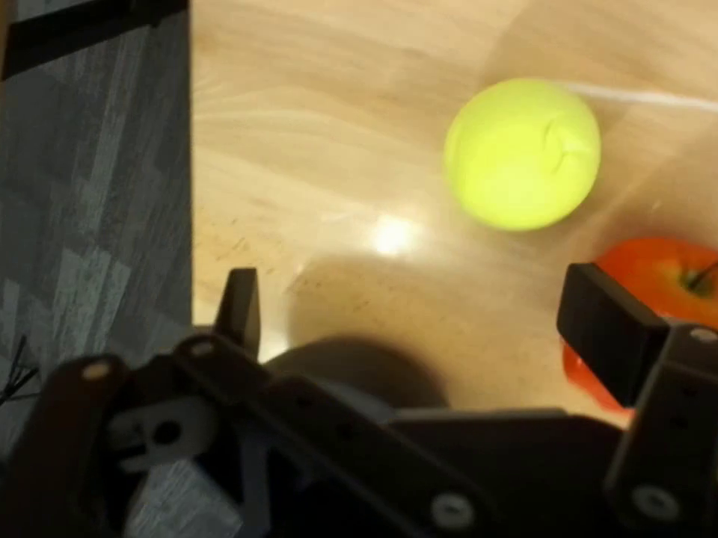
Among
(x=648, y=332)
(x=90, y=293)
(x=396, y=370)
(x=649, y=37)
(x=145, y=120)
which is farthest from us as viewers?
(x=90, y=293)

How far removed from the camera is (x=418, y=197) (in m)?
0.281

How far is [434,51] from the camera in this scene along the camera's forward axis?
0.240 m

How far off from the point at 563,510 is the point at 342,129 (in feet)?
0.739

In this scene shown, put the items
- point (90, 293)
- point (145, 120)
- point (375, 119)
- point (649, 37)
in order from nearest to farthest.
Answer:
point (649, 37)
point (375, 119)
point (145, 120)
point (90, 293)

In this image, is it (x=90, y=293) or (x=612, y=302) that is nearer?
(x=612, y=302)

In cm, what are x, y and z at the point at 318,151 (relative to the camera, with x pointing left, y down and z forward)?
(2.2, -6.2, 28.6)

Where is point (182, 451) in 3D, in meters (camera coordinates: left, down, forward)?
(0.036, 0.037, 0.109)

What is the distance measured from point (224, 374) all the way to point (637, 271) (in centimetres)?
18.7

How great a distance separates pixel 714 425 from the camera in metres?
0.087

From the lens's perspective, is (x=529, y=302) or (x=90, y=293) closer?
(x=529, y=302)

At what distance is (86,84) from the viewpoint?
52.03 inches

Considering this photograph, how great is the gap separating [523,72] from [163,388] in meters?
0.197

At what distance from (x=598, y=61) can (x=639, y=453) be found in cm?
18.6

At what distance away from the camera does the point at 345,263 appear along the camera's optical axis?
12.64 inches

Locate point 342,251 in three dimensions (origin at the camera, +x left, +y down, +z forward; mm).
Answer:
(10, -10, 316)

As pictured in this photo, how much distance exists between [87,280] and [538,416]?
187.7 cm

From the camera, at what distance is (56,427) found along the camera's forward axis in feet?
0.295

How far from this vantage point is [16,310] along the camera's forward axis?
2.006 meters

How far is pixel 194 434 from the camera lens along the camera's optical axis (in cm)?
10.9

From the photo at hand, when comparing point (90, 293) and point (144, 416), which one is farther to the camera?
point (90, 293)

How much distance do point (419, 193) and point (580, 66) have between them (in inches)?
3.61

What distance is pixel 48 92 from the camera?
4.534 feet
